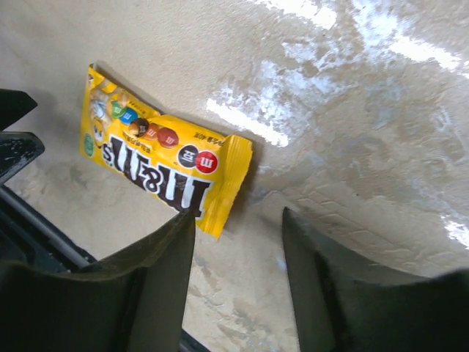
Query: Looking down the gripper's axis, how far ahead of the tips is the yellow packet at <191, 166>? Tell me briefly.
Result: 2.4 centimetres in the pointing direction.
Query: From the wrist camera view, is the yellow packet at <191, 166> on the gripper's left side? True or false?
Result: true
